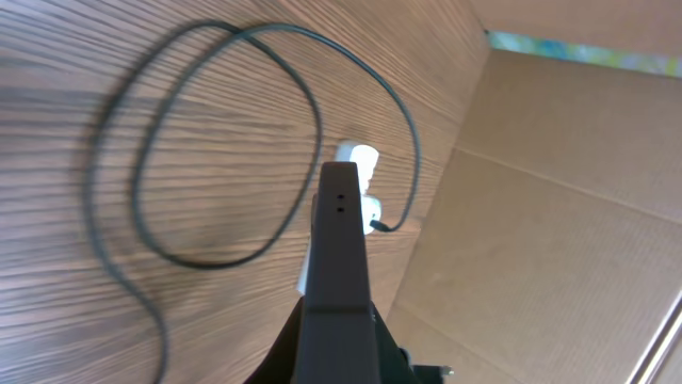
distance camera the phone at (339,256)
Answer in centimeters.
About 8.7 centimeters.

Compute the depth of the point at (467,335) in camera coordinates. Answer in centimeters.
The point at (467,335) sits about 71.8 centimeters away.

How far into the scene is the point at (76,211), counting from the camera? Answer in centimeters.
Depth: 21.5 centimeters.

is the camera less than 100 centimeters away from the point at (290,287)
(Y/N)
Y

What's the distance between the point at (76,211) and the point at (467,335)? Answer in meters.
Around 0.719 meters, point to point.

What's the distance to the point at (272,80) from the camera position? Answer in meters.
Roughly 0.298 meters.

